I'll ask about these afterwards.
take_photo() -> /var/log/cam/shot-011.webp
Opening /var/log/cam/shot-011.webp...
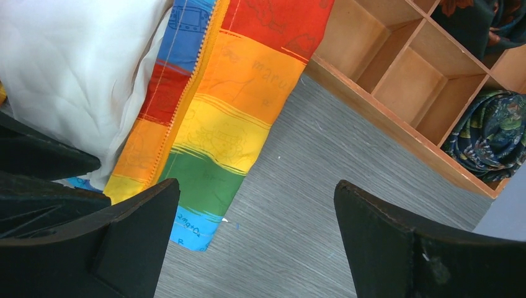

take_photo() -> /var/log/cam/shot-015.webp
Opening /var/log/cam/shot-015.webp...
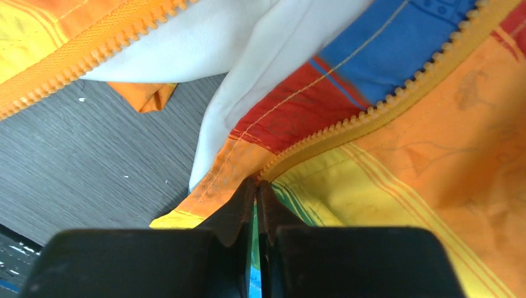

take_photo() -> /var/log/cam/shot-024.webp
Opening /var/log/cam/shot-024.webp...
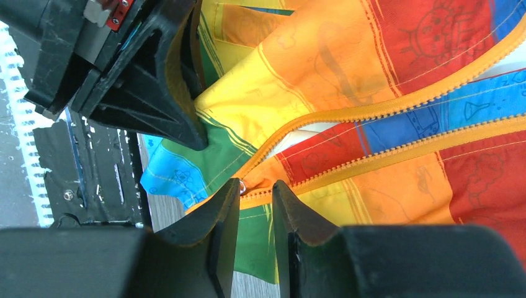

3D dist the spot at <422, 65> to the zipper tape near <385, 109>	3.1 cm.
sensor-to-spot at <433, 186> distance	16.1 cm.
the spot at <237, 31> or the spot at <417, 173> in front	The spot at <417, 173>.
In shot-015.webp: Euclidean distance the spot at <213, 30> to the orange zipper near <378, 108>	6.7 cm.
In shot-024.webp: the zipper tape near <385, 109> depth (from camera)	16.3 cm.
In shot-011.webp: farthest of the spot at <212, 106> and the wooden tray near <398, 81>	The wooden tray near <398, 81>.
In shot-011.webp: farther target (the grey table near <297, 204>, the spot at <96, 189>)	The grey table near <297, 204>.
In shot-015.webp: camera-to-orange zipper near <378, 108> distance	10.3 cm.
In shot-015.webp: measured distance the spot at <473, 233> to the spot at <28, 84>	18.4 cm.
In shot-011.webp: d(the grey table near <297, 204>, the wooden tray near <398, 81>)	16.9 cm.
